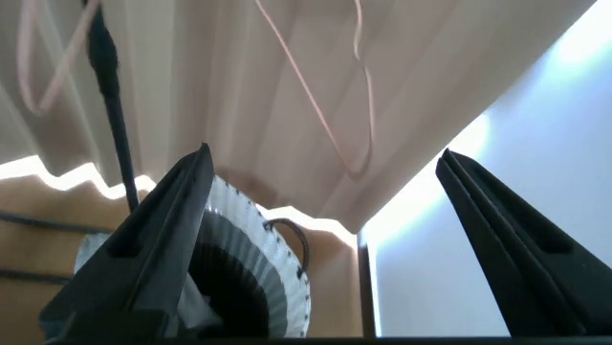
Estimate the real-world distance between pixel (152, 164) and pixel (461, 319). Report lengths in cm. Leave out the unit.
Answer:
99.6
Give the depth of pixel (363, 328) relative to the camera. Report lengths in cm. Leave out the unit.
Answer:
103.8
How far from pixel (363, 328) is pixel (390, 188), in cm? Leave out the unit.
Answer:
47.9
the depth at pixel (33, 121), in cm? Leave out the unit.
Answer:
81.4
Please report the distance between the lens and pixel (390, 188). Report lengths in cm. Leave out the unit.
Answer:
101.8
